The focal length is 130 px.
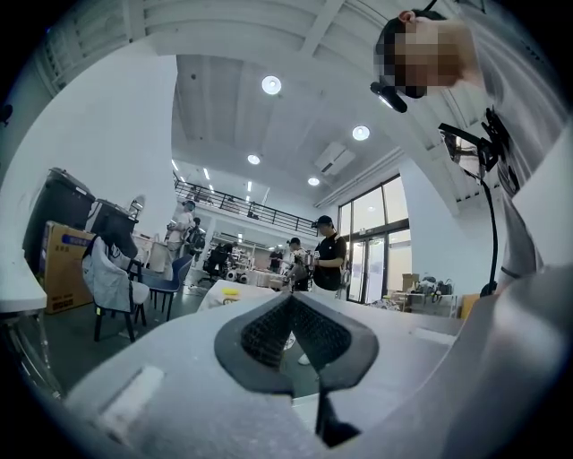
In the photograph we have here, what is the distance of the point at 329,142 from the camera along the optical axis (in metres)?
4.66

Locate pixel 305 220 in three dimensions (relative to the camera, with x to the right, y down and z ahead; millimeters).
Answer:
(927, -365, 7104)

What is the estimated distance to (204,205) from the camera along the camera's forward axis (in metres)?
5.24

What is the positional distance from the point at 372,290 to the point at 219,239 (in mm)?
6472

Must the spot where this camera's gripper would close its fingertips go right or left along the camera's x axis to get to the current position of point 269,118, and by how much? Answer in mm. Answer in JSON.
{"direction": "left", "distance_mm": 682}

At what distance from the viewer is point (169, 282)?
120.0 centimetres

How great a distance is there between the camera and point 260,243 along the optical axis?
22.843 feet

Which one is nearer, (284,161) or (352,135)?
(352,135)

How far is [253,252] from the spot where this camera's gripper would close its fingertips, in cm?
612.7

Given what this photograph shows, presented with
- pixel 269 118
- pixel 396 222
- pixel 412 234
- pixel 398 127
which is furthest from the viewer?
pixel 269 118

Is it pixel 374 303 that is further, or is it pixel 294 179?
pixel 294 179

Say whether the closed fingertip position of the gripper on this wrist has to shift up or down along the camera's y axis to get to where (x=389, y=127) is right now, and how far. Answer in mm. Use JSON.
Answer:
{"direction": "up", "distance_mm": 1087}

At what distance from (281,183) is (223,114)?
4157mm

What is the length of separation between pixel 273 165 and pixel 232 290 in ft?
21.16

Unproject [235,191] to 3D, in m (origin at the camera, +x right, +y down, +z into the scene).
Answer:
(-3.272, -2.192, 7.889)

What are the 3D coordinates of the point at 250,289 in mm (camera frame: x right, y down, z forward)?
(-375, 616, 1247)

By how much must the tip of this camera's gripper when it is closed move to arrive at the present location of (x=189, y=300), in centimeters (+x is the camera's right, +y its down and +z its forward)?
(-178.1, 127.3, 182.9)

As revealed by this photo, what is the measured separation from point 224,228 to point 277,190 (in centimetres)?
345.0

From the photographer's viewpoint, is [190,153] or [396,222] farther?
[190,153]

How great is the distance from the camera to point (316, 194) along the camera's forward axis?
24.633 ft

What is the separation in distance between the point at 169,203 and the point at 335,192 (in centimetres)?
631.6

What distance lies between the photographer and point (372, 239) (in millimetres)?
4428

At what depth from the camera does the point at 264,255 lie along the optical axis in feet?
21.24

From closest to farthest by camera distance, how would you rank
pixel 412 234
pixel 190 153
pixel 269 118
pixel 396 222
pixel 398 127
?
pixel 398 127 → pixel 412 234 → pixel 396 222 → pixel 269 118 → pixel 190 153

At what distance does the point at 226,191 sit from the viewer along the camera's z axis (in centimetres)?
796.2

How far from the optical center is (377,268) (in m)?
3.90

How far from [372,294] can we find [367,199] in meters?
3.64
